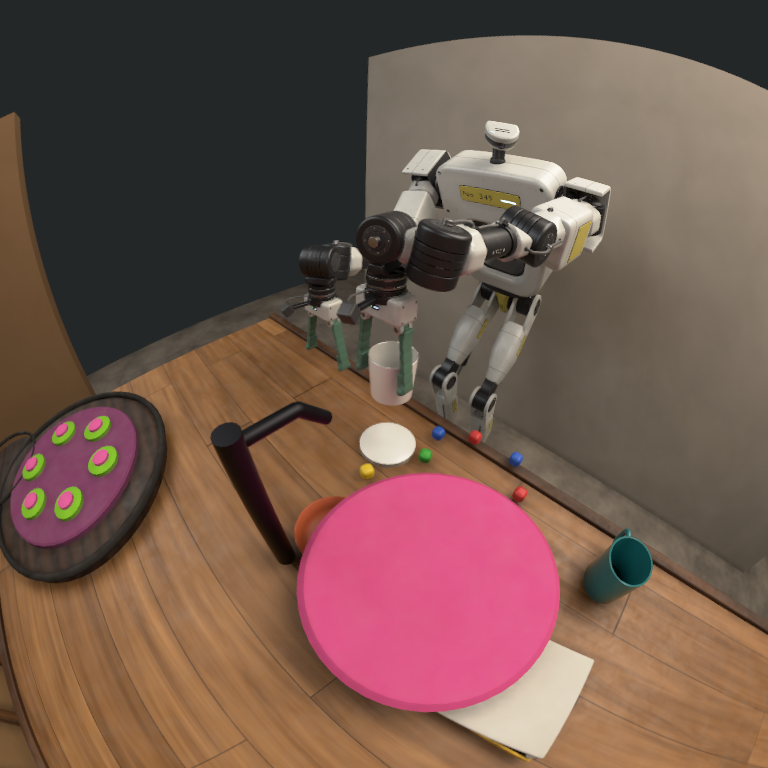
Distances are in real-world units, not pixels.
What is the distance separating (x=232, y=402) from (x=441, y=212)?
1.421 metres

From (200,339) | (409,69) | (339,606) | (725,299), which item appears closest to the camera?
(339,606)

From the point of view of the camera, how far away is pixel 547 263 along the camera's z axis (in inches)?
27.00

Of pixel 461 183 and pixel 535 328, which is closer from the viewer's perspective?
pixel 461 183

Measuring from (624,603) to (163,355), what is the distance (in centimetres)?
318.8

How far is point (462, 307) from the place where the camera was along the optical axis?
1.786 metres

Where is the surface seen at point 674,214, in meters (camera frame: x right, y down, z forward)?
(1.112, -0.649, 0.799)

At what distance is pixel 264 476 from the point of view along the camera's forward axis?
64.9cm

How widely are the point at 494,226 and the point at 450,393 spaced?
1.014 metres

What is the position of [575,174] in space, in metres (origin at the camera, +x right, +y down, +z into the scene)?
(0.796, -0.871, 1.022)

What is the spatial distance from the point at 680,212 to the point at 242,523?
168.9 centimetres

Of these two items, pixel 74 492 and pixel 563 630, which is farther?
pixel 74 492

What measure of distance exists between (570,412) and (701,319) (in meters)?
0.842

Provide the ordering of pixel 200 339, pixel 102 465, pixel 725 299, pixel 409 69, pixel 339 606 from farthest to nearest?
pixel 200 339 > pixel 409 69 > pixel 725 299 > pixel 102 465 > pixel 339 606

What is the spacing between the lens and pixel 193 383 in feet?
2.902

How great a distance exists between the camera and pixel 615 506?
141.0 centimetres

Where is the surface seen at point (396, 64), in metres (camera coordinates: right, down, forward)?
(0.070, -1.782, 1.234)

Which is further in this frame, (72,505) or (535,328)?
(535,328)

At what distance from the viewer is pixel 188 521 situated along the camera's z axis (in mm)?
542

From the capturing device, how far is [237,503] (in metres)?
0.590

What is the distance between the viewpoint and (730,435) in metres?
0.894

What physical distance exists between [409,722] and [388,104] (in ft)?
7.773

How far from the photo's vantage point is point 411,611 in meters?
0.353
